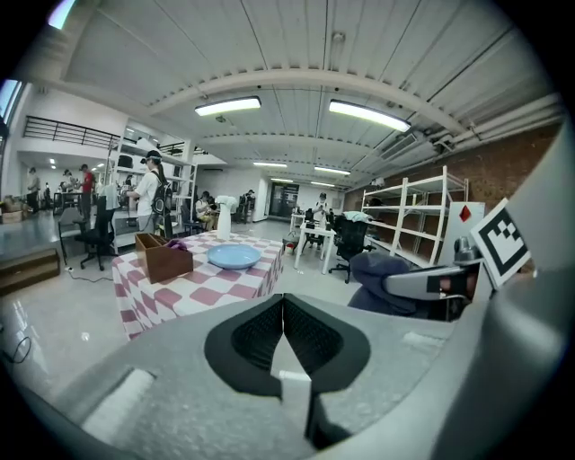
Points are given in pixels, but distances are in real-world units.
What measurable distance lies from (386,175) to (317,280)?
13.738ft

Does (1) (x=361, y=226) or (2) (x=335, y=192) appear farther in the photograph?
(2) (x=335, y=192)

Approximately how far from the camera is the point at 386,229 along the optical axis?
3.15 meters

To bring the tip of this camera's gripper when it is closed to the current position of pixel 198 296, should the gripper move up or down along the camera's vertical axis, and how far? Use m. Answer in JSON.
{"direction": "down", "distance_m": 0.143}

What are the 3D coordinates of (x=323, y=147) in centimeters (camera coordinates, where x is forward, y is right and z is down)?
(326.7, 108.2, -215.8)

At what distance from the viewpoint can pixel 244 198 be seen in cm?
520.0

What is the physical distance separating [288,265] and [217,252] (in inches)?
78.65

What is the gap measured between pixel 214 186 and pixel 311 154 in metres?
4.00

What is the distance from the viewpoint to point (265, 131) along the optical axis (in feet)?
9.77

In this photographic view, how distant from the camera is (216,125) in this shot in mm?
2664

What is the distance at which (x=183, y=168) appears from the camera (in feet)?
9.87

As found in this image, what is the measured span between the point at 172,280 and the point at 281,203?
17.352ft

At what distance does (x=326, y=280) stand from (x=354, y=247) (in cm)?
80.1

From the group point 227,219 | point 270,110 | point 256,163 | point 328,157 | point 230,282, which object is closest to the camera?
point 230,282

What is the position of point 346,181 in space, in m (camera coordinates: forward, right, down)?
(5.021, 2.519, -1.889)

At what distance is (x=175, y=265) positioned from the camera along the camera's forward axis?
1.244 feet

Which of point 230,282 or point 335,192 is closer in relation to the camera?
point 230,282

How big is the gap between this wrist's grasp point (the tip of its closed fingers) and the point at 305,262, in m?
2.70

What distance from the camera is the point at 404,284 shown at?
0.421ft

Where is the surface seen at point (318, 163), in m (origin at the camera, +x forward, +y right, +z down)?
(4.542, 1.255, -2.340)

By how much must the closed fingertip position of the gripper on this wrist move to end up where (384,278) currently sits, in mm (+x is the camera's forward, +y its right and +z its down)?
(45, 131, 17)

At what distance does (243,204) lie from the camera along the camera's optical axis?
523.6cm

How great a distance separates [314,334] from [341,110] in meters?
2.32

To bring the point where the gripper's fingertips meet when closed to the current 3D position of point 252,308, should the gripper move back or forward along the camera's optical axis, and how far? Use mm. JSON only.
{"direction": "back", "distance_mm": 30}

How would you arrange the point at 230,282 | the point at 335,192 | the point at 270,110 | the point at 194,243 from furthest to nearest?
the point at 335,192 → the point at 270,110 → the point at 194,243 → the point at 230,282

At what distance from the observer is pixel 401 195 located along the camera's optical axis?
2.72m

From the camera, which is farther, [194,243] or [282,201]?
[282,201]
